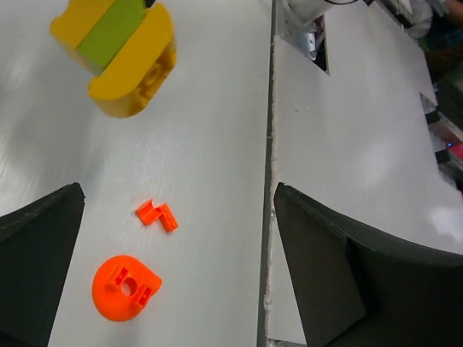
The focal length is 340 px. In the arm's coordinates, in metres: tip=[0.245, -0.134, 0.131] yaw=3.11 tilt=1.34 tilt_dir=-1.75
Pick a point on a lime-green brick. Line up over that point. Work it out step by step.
Lime-green brick: pixel (108, 35)
Where the gripper would land: (93, 241)
Offset right in the image ≈ -0.037 m (as if seen from straight overhead; perspective puts the point's pixel right of the landing spot)
Offset up in the image ≈ 0.082 m
Image right, in the arm's axes = (cos(yaw), sin(yaw)) = (cos(3.11), sin(3.11)) = (-1.000, 0.032)
Image up, in the arm's axes = (-sin(yaw), cos(yaw)) = (-0.032, -1.000)
Move = offset right × image right + offset up × image up = -0.037 × (-1.000, 0.032) + 0.082 × (-0.032, -1.000) = (0.034, -0.083) m
Goal = tip + move = (0.245, -0.134) + (0.034, -0.083) = (0.279, -0.217) m
Distance to move = √(0.034² + (-0.083)²) = 0.090 m
Lined up already (within 0.02 m)? 0.090 ≥ 0.02, so no
